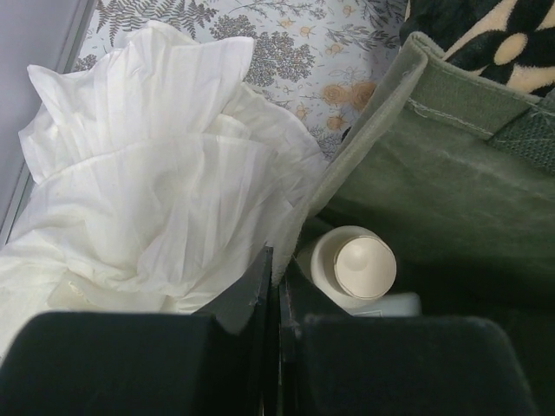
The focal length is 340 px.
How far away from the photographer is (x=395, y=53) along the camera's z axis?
449 mm

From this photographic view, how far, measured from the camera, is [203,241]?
1.092ft

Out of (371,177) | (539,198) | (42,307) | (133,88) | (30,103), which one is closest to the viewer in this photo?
(539,198)

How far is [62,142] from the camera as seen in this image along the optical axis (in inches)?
14.74

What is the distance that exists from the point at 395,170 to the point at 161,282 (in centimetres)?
23.2

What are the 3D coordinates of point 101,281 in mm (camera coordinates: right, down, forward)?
(-179, 68, 337)

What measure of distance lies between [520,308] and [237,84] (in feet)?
1.220

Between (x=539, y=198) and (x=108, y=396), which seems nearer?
(x=108, y=396)

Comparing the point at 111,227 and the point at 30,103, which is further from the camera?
the point at 30,103

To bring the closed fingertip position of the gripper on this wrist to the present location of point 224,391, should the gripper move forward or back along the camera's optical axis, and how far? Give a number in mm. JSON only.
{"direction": "back", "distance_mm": 104}

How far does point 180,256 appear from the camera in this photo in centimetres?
32.1

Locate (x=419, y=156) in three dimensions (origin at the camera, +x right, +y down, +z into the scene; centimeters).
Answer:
(7.6, -3.1, 18.1)

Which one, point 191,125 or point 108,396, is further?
point 191,125

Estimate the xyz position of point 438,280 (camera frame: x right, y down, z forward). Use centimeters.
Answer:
(18.2, 7.6, 38.0)

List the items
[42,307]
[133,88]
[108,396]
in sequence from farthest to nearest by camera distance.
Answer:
[133,88], [42,307], [108,396]

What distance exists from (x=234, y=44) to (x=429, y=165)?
289mm

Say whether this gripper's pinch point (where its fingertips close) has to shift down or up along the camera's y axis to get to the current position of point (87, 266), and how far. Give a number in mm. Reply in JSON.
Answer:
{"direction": "down", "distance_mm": 34}

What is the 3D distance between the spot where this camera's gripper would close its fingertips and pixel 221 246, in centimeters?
19.9

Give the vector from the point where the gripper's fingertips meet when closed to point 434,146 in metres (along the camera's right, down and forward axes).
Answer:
(0.082, -0.053, 0.019)

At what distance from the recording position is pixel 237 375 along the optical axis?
5.5 centimetres

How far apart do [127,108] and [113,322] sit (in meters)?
0.382

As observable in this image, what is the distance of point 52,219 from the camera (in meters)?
0.340

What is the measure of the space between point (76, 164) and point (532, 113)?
38.5 centimetres

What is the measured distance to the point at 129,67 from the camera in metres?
0.371

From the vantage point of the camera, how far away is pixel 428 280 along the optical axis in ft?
1.251

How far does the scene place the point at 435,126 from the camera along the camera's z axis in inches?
6.05

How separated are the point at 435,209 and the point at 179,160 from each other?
243 mm
